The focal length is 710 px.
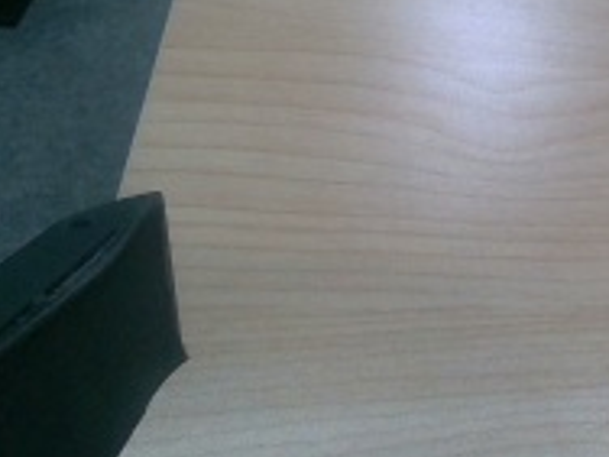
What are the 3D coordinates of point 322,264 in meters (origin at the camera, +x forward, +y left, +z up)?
(0.153, -0.004, -0.007)

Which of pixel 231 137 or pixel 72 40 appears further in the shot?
pixel 72 40

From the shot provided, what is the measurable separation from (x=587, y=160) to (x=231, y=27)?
0.108m

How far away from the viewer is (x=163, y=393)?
0.440ft

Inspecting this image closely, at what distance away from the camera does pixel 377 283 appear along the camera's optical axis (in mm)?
150

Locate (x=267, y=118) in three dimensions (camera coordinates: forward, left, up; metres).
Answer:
(0.182, 0.009, 0.028)

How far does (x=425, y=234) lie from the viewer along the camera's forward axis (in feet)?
0.520

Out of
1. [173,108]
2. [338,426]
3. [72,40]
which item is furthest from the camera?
[72,40]

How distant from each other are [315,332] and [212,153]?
0.054 m

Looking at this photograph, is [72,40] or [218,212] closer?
[218,212]

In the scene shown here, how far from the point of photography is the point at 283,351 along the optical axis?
0.459ft

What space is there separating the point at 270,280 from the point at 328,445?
0.037 m

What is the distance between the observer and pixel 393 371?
13.7 cm

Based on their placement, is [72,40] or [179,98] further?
[72,40]

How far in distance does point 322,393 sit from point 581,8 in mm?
166

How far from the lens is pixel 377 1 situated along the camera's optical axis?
22.1 centimetres

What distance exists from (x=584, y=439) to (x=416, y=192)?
6.7cm

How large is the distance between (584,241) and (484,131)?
42 mm

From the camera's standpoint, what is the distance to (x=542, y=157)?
176 mm

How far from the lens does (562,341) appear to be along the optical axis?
0.141 metres

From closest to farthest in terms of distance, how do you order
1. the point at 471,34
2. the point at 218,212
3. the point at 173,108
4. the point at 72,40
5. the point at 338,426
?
the point at 338,426 → the point at 218,212 → the point at 173,108 → the point at 471,34 → the point at 72,40

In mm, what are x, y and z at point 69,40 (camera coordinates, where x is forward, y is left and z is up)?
(1205, 368, 304)

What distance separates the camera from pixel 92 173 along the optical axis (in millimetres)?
1023
